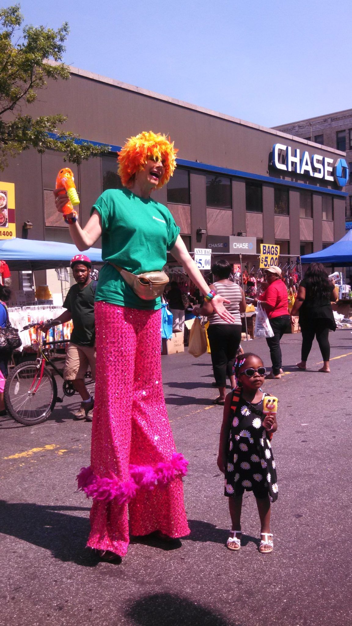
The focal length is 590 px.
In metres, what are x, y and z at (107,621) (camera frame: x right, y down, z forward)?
(-0.30, 1.34, 2.54)

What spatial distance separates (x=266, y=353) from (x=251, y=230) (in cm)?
1543

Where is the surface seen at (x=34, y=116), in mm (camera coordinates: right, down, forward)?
(-4189, -5828, 17344)

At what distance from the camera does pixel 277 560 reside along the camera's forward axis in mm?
3145

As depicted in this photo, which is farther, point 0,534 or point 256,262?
point 256,262

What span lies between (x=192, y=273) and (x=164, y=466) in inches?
42.7

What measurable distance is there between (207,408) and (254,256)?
1112 centimetres

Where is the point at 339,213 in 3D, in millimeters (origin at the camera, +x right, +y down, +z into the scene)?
(9709, -5883, 34719)

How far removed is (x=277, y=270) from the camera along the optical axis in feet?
31.2

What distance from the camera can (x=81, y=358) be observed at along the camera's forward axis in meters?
6.73

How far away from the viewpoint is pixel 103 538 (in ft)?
9.90

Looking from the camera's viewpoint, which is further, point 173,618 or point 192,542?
point 192,542

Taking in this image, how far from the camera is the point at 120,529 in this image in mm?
3029

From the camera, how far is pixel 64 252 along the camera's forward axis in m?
11.7

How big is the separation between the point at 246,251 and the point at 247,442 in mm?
13949

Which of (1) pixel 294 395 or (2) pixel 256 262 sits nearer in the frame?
(1) pixel 294 395

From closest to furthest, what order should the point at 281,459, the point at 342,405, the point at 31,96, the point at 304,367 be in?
the point at 281,459 → the point at 342,405 → the point at 304,367 → the point at 31,96

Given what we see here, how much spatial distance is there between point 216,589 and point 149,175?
2167 millimetres

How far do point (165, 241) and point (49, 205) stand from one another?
15501mm

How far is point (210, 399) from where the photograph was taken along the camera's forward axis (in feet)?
25.5

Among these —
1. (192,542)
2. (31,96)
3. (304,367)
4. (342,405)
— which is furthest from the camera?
(31,96)

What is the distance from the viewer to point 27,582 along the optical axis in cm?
291

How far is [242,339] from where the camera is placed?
1594 centimetres
